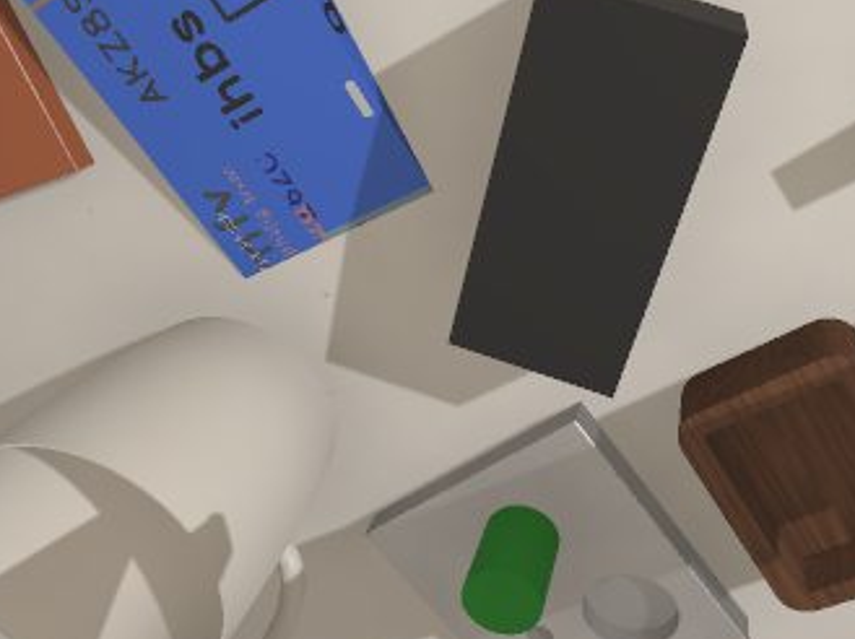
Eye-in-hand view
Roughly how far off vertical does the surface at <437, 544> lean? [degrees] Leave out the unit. 90
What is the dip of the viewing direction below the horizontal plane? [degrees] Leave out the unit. 60
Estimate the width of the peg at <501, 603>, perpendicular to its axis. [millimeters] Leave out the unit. 30
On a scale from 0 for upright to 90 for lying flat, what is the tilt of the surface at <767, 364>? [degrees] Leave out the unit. 0
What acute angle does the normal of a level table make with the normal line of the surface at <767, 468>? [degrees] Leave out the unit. 0
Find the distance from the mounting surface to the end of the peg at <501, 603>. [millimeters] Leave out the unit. 38
